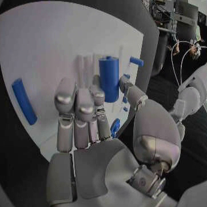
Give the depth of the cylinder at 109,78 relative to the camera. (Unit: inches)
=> The camera is 4.5 in from the cylinder at 109,78.
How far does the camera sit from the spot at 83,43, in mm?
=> Depth: 103 mm.
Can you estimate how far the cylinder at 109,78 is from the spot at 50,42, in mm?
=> Estimated: 93 mm.
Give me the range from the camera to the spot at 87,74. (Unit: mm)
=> That's 133 mm.
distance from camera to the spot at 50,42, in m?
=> I'd estimate 0.072 m.
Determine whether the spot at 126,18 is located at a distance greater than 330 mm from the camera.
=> nope
